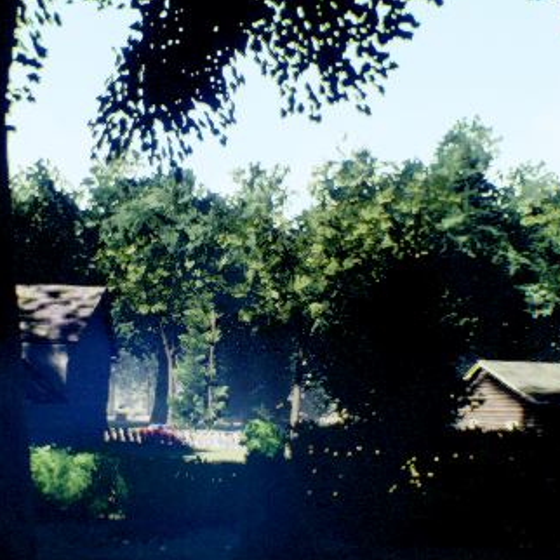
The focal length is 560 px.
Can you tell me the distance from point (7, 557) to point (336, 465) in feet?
52.2

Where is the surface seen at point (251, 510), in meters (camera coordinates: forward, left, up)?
(9.47, 0.52, -4.05)

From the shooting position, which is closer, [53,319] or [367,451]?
[367,451]

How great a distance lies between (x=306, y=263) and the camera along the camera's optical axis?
163 ft

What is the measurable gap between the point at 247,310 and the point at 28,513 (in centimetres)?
3947

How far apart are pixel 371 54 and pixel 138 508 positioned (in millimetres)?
14017

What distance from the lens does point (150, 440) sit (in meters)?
44.7

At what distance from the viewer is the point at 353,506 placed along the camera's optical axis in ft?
54.3

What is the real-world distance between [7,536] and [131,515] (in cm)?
1602

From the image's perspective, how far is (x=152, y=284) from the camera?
7103 cm

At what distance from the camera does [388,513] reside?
18382 millimetres

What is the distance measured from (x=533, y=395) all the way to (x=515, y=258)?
49891 mm

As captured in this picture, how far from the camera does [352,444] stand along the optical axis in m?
18.4

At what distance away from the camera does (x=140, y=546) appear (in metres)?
13.0

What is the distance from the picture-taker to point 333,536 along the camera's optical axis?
52.4 feet

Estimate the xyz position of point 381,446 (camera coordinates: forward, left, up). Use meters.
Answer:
(15.45, -2.68, -4.58)

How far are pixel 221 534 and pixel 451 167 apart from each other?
63349 millimetres

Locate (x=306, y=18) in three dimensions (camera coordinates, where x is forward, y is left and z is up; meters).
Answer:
(13.00, -0.48, 5.69)

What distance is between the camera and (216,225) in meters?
74.9
